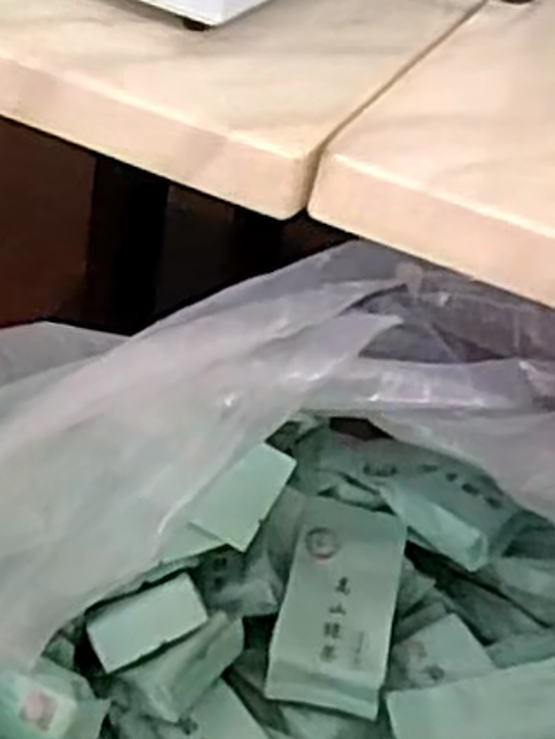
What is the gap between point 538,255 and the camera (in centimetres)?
44.8

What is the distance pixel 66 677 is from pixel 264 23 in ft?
1.082

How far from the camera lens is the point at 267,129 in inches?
19.10

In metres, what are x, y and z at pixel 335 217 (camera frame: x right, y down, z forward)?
(0.024, -0.064, 0.477)

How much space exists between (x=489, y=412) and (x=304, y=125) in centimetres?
14.7

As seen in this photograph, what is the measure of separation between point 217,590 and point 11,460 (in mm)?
216

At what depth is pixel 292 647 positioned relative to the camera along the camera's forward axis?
1.860 feet

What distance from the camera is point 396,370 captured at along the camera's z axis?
48.6 centimetres

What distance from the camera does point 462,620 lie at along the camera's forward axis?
24.51 inches

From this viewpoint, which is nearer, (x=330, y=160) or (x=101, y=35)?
(x=330, y=160)

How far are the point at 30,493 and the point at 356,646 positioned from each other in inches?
8.96

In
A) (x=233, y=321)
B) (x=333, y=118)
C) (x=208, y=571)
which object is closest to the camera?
(x=233, y=321)

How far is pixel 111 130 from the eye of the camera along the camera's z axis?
497 mm

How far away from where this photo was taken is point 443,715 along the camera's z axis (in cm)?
56.0

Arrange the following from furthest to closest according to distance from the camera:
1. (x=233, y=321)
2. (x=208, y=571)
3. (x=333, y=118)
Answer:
(x=208, y=571) > (x=333, y=118) > (x=233, y=321)

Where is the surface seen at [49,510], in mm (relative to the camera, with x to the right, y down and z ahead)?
(-84, 52, 410)

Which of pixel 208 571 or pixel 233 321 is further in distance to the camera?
pixel 208 571

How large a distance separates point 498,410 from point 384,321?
61 mm

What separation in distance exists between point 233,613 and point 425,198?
0.795 ft

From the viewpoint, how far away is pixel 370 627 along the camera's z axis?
57.5cm

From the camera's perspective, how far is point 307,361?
1.563 feet

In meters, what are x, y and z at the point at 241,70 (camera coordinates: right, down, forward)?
(-0.017, -0.141, 0.524)
